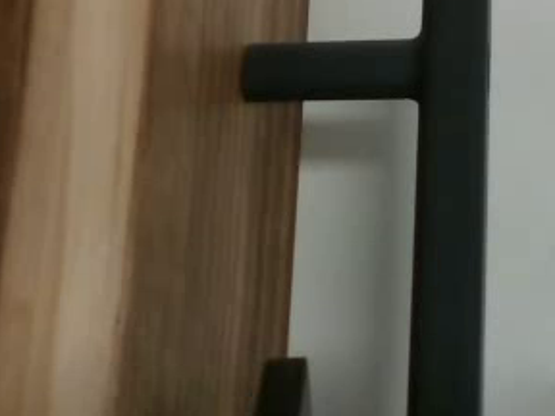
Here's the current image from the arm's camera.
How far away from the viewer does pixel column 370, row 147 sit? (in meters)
The depth is 0.299m.
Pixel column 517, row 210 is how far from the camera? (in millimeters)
Pixel column 517, row 210 sits about 284mm away.
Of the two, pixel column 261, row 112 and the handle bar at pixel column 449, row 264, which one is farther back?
Pixel column 261, row 112, it's more distant.
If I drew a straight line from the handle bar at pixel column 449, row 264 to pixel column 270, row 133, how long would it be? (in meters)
Estimated: 0.064m.
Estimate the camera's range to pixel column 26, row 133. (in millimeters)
Close to 201mm.
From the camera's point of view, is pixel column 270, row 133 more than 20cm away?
yes
